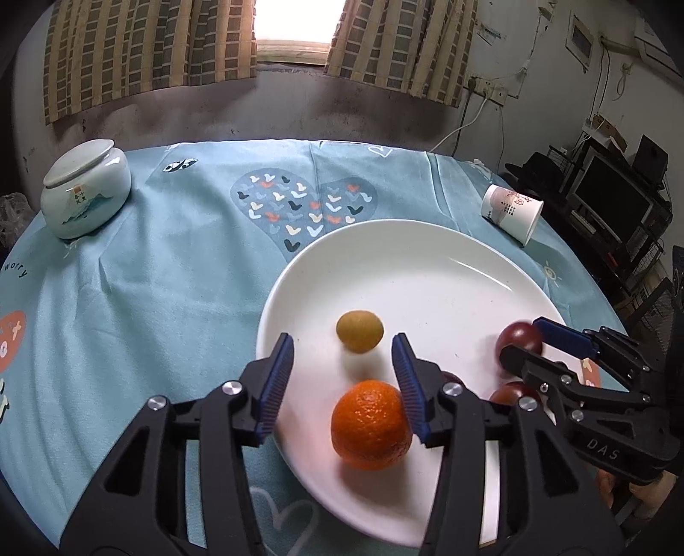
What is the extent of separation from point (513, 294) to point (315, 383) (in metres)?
0.201

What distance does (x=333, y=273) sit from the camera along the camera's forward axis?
0.630 feet

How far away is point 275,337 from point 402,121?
0.951m

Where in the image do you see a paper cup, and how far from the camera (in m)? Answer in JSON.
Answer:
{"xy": [511, 212], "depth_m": 0.297}

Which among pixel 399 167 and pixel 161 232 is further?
pixel 399 167

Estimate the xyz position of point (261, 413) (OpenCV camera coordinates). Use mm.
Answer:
(-25, 45, 71)

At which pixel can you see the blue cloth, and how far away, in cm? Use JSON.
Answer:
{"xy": [171, 278], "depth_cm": 17.6}

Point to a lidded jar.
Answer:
[84,188]

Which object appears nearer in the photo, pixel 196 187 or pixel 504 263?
pixel 504 263

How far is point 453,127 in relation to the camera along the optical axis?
0.866 metres

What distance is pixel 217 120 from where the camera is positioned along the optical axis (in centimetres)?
70.3

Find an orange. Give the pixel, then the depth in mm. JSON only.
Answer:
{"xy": [371, 424], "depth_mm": 95}

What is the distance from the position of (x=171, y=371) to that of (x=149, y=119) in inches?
36.95

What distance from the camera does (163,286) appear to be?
0.552 feet

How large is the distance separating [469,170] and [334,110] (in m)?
0.553

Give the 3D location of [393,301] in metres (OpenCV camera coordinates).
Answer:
(0.040, 0.023, 0.202)

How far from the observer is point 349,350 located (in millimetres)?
162

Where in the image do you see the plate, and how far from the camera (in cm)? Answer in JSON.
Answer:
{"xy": [428, 240], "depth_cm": 23.6}

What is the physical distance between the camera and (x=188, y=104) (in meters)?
0.630

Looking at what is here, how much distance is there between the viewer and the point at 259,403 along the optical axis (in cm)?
7.4

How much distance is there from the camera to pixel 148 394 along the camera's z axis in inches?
4.56

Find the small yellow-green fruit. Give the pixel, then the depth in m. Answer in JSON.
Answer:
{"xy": [359, 330], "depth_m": 0.150}

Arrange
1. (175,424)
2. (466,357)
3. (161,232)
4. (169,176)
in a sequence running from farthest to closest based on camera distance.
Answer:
(169,176), (161,232), (466,357), (175,424)
